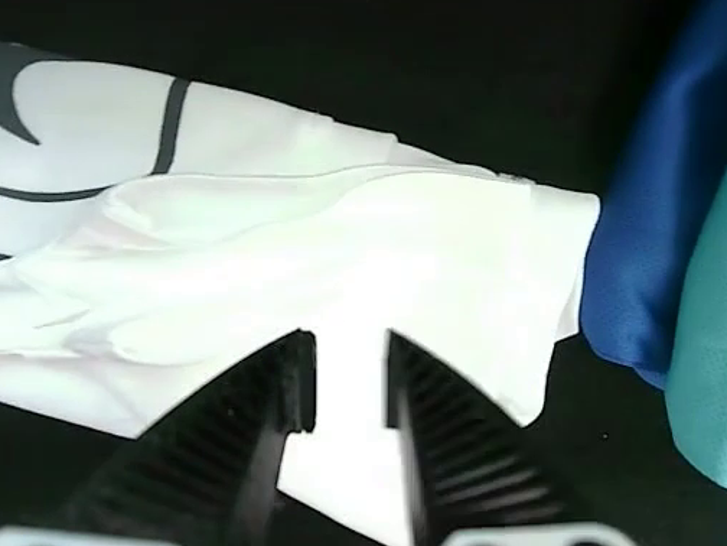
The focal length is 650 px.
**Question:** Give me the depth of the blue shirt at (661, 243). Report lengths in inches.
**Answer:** 6.6

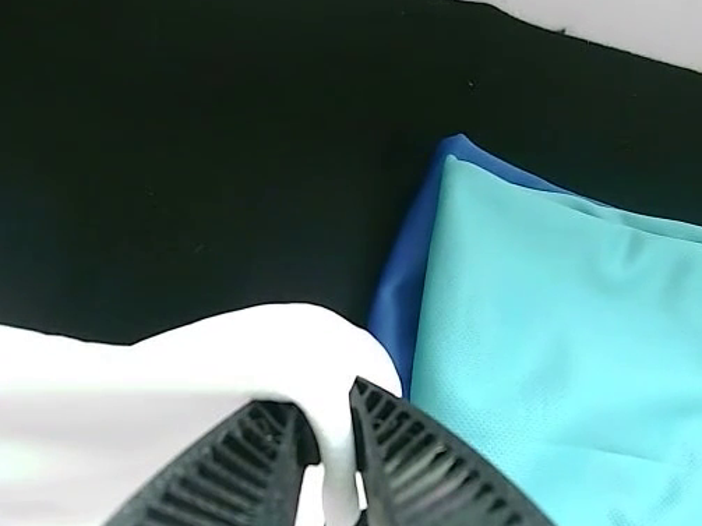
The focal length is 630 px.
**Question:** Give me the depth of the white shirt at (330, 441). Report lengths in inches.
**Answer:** 4.8

